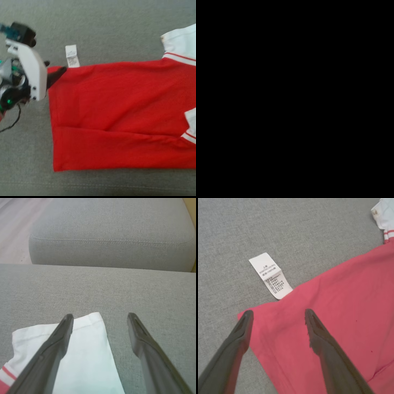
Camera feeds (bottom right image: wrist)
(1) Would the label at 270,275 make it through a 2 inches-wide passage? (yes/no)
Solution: yes
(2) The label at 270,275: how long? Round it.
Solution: 2 inches
